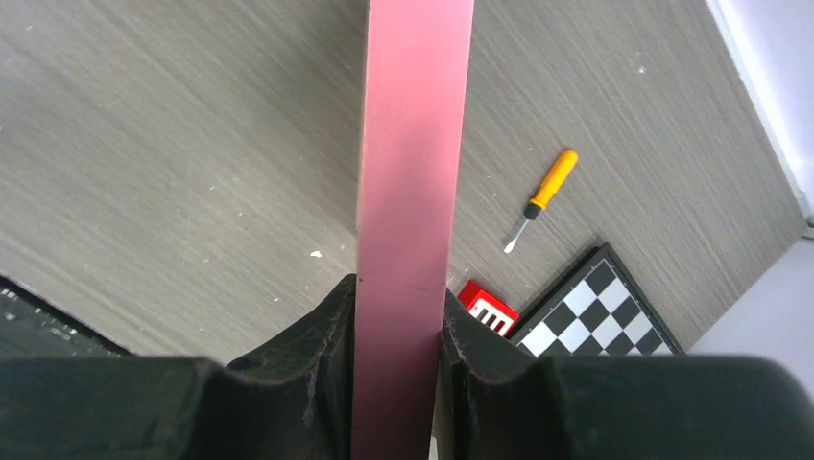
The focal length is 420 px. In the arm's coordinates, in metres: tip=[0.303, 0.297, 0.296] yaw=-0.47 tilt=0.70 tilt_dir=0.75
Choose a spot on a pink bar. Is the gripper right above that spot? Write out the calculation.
Pink bar: at (419, 29)
Where the gripper would land: (320, 193)
Gap right in the image ≈ -0.006 m (as if seen from straight overhead; perspective puts the point's pixel right of the landing spot)
Gap up in the image ≈ 0.074 m
Image right, in the arm's axes = (cos(yaw), sin(yaw)) = (cos(-0.47), sin(-0.47)) = (0.892, -0.453)
Image up, in the arm's axes = (-sin(yaw), cos(yaw)) = (0.453, 0.892)
Move = gap right * image right + gap up * image up = -0.006 * (0.892, -0.453) + 0.074 * (0.453, 0.892) = (0.028, 0.069) m
Target = tip + move = (0.303, 0.297) + (0.028, 0.069) = (0.331, 0.366) m
Length of the move = sqrt(0.028^2 + 0.069^2) = 0.074 m
Lined up (within 0.02 m)? 0.074 >= 0.02, so no
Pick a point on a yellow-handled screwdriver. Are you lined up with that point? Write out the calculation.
Yellow-handled screwdriver: at (566, 162)
Where the gripper would land: (320, 193)
Gap right in the image ≈ 0.271 m
Gap up in the image ≈ 0.027 m
Image right, in the arm's axes = (cos(yaw), sin(yaw)) = (cos(-0.47), sin(-0.47)) = (0.892, -0.453)
Image up, in the arm's axes = (-sin(yaw), cos(yaw)) = (0.453, 0.892)
Move = gap right * image right + gap up * image up = 0.271 * (0.892, -0.453) + 0.027 * (0.453, 0.892) = (0.254, -0.099) m
Target = tip + move = (0.303, 0.297) + (0.254, -0.099) = (0.557, 0.198) m
Length of the move = sqrt(0.254^2 + (-0.099)^2) = 0.273 m
Lined up (within 0.02 m)? 0.273 >= 0.02, so no
